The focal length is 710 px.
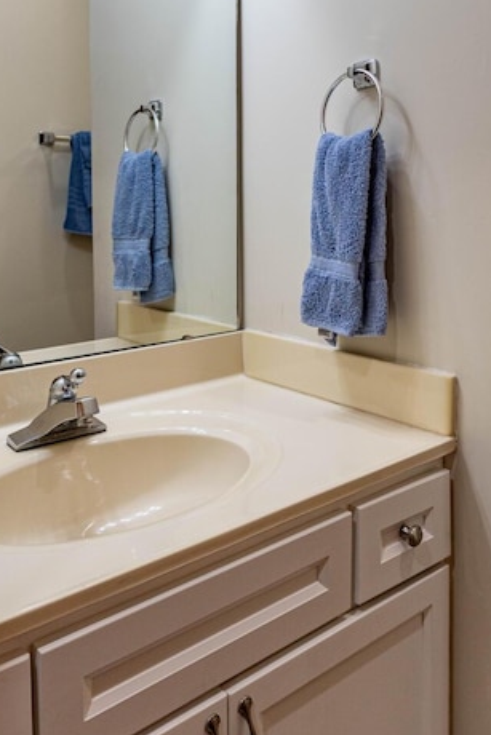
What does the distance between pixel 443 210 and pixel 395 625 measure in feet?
2.15

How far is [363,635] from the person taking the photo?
3.67ft

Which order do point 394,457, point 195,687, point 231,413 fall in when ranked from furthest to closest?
point 231,413, point 394,457, point 195,687

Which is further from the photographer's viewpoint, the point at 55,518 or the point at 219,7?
the point at 219,7

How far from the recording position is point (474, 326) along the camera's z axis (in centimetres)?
115

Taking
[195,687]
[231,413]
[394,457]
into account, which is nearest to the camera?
[195,687]

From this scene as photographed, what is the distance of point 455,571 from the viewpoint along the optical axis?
127 cm

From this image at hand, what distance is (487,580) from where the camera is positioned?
1231 millimetres

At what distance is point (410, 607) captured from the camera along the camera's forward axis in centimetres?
119

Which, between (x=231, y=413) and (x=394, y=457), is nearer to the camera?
(x=394, y=457)

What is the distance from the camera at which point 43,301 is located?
1.37 m

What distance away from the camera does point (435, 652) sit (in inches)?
49.4

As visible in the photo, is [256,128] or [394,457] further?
[256,128]

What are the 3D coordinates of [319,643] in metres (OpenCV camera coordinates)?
(0.10, 0.36, 1.06)

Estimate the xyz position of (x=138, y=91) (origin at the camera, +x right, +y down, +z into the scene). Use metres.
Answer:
(-0.23, -0.59, 1.44)

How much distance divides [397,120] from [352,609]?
0.79 m

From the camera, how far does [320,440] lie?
4.02 feet

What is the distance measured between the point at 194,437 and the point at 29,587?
1.74 ft

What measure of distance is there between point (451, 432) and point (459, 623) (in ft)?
1.07

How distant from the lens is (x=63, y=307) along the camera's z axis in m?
1.39

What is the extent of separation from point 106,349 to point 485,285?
0.74 m

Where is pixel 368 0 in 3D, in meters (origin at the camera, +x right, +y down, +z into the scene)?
(0.23, -0.67, 1.18)

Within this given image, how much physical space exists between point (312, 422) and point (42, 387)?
498 mm
